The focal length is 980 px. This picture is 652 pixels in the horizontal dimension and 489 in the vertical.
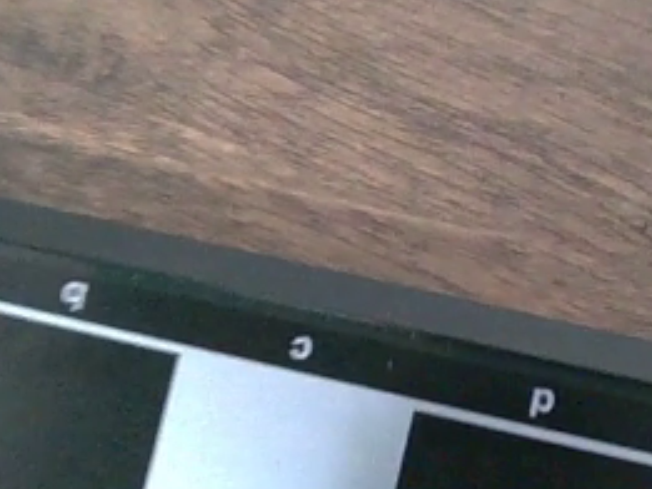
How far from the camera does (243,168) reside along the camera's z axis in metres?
0.151

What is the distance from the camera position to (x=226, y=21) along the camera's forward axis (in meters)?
0.157

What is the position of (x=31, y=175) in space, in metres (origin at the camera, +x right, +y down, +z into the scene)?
(-0.045, -0.010, 0.156)

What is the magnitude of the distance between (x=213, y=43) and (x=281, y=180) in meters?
0.025

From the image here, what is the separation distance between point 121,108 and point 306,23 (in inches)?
1.24

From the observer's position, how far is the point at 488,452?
0.392 ft

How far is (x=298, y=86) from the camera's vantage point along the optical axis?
0.153 meters

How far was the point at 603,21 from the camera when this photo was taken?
14.8cm

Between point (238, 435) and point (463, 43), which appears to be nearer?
point (238, 435)

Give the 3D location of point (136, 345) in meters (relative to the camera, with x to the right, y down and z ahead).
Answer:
(-0.025, 0.013, 0.130)

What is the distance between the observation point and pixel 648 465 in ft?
0.381

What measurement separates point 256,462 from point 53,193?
0.189ft

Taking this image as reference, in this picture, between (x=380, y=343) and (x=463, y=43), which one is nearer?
(x=380, y=343)

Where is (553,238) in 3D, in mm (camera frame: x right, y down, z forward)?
(33, -1, 142)

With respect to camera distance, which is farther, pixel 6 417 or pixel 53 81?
pixel 53 81

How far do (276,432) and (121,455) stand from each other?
2.1 centimetres

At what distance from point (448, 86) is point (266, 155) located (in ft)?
0.097

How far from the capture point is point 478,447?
0.393 feet

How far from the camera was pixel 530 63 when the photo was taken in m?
0.148

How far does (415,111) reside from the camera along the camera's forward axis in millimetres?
149
